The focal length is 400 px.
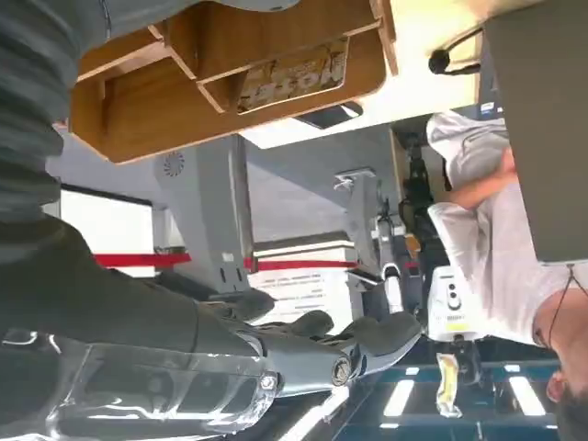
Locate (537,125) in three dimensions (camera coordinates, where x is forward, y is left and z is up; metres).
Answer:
(0.299, -0.192, 0.075)

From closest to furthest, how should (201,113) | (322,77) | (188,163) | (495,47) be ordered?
1. (322,77)
2. (201,113)
3. (495,47)
4. (188,163)

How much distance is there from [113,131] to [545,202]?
300 mm

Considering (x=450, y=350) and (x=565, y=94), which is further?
(x=450, y=350)

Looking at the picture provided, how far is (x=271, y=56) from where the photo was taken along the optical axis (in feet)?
0.65

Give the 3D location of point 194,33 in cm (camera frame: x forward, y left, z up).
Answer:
(21.5, 5.2, 9.9)

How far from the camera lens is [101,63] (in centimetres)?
21.6

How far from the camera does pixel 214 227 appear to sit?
4.557 ft

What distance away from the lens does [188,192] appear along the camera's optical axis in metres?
1.37

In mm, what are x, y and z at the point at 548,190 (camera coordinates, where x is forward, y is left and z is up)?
(271, -183, 22)

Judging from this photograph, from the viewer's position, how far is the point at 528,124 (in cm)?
30.2

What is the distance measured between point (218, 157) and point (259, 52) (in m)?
1.33

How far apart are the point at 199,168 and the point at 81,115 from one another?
1140 mm

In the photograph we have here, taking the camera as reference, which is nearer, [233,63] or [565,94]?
[233,63]

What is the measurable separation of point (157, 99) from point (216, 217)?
1.17 meters

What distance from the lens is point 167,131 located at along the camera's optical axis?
254mm

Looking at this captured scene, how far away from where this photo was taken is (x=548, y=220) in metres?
0.26

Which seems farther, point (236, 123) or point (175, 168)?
point (175, 168)

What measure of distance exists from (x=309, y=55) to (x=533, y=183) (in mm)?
196

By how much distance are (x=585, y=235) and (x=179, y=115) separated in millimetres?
273

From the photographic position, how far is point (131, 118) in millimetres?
268

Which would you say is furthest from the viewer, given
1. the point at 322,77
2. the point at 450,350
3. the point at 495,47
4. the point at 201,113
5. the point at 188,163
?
the point at 450,350

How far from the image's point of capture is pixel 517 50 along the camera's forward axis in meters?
0.34
